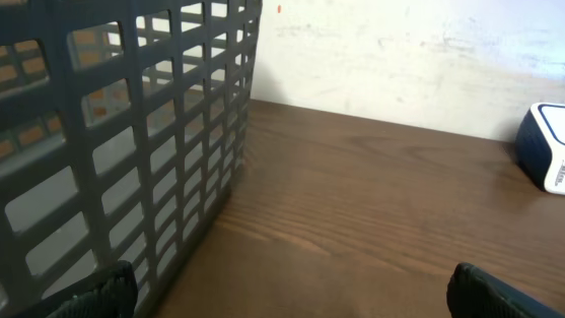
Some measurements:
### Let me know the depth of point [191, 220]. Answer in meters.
0.262 m.

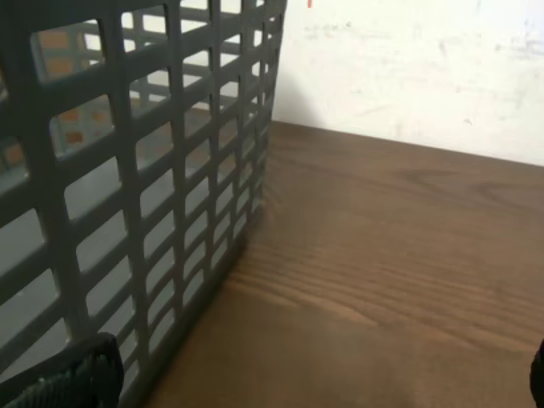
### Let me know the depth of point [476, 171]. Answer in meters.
0.515 m.

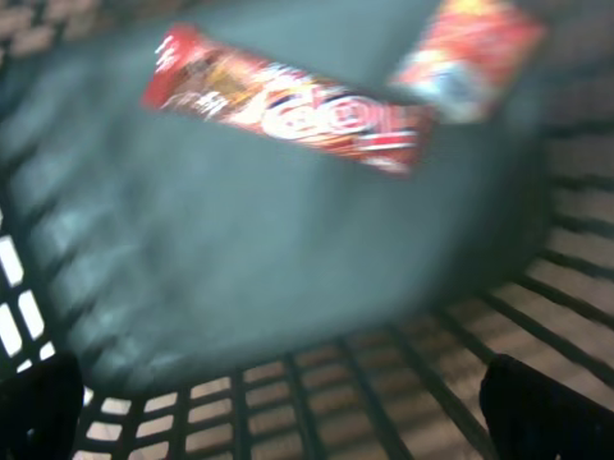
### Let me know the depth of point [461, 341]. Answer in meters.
0.260 m.

